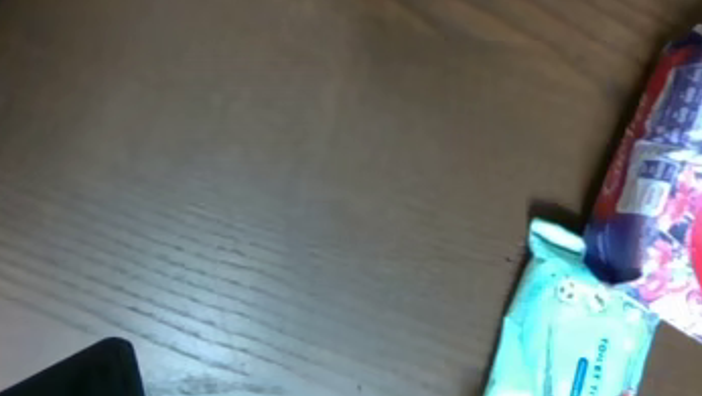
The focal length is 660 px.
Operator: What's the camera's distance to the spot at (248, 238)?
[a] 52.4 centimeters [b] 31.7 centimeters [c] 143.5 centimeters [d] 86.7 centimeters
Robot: [b] 31.7 centimeters
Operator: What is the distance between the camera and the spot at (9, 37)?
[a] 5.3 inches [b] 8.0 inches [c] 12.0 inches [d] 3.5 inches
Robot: [c] 12.0 inches
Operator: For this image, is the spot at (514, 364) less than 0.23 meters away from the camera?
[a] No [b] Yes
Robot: [a] No
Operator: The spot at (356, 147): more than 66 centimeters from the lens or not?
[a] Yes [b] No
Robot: [b] No
